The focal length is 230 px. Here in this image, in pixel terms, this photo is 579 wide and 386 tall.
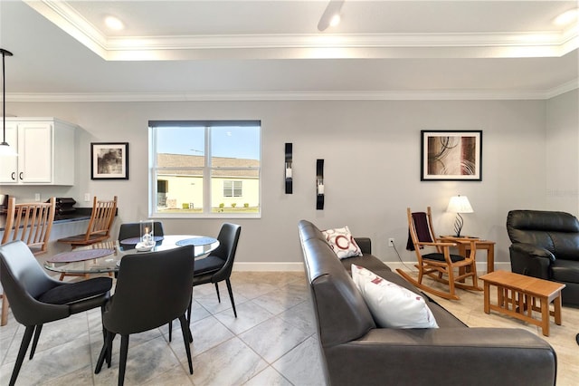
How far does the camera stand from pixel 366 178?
3.41m

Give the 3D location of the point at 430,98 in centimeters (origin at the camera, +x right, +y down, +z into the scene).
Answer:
(204, -137, 333)

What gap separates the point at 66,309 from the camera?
1.41 m

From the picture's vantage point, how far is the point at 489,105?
332 cm

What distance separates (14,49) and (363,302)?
3847 millimetres

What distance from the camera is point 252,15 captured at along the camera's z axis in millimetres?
2064

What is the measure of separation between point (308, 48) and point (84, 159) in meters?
3.54

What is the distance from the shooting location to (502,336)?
958 millimetres

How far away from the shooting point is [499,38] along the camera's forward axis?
91.6 inches

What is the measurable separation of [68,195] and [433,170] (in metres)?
5.40

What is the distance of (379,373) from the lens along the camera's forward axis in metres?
0.93

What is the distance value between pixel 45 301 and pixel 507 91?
5412 mm

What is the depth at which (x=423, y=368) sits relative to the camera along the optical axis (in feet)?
3.00

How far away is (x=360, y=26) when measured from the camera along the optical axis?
2.21 metres

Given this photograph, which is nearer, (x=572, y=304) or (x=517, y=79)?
(x=572, y=304)

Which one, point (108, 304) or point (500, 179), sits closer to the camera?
point (108, 304)

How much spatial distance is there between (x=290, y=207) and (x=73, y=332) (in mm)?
2545

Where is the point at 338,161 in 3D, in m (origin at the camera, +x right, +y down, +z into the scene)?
(0.73, -0.46, 3.40)

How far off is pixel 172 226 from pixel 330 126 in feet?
9.12

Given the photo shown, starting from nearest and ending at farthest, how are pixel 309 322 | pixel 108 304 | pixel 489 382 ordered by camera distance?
1. pixel 489 382
2. pixel 108 304
3. pixel 309 322

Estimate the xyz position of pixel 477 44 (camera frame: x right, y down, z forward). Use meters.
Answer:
(1.92, -1.52, 2.35)

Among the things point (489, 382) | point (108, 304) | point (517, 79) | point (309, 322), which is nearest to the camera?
point (489, 382)

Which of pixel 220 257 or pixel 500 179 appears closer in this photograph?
pixel 220 257
